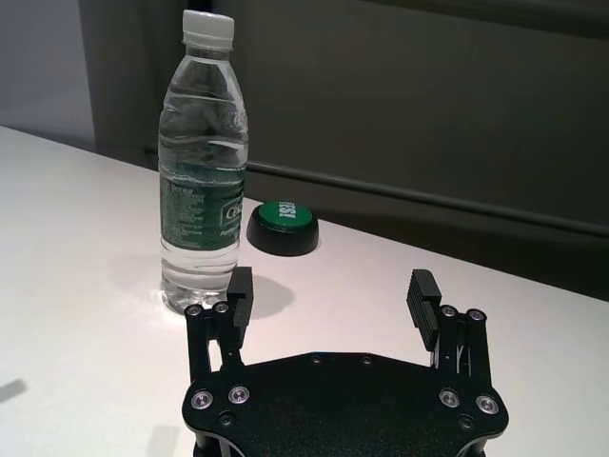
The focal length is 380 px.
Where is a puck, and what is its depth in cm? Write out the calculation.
Position in the image: (283, 228)
Endpoints: (247, 228), (317, 228)
Apparent size = 317 - 247 = 70 px
Actual size ≈ 7.8 cm
Distance from the camera = focal length · actual size / apparent size = 380 · 7.8 / 70 = 42.3 cm
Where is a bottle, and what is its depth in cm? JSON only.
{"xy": [202, 165], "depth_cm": 24.4}
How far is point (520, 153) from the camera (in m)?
0.87
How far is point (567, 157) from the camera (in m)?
0.85
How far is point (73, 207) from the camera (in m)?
0.45
